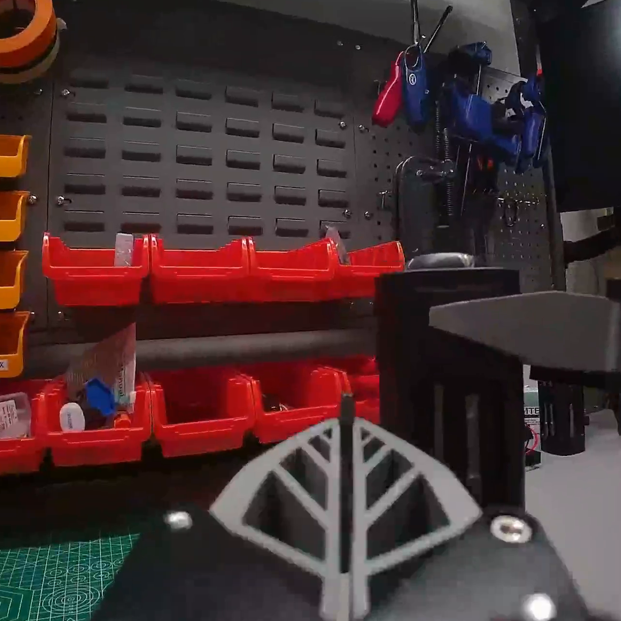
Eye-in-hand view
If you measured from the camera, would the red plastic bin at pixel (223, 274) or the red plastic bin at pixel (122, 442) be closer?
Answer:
red plastic bin at pixel (122, 442)
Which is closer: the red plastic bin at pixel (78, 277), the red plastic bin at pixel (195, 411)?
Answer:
red plastic bin at pixel (78, 277)
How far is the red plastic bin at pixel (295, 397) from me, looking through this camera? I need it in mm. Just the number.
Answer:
630
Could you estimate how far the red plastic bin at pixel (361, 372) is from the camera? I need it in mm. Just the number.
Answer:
628
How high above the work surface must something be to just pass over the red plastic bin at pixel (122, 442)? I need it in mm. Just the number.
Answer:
151
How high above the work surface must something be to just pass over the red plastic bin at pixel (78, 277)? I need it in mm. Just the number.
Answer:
307
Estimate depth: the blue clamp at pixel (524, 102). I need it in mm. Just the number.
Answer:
873
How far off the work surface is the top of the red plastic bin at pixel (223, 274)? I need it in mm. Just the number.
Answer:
307
